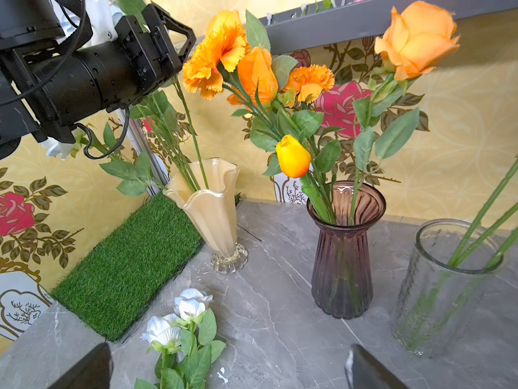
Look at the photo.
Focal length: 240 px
Between the small yellow tulip located at (292,154) and the purple vase located at (340,283), the distance is 9 inches.
Between the flower located at (1,217) and the cream-amber vase located at (208,206), the distance is 20 inches.
From the viewpoint of this photo, the small yellow tulip located at (292,154) is 10 inches away.
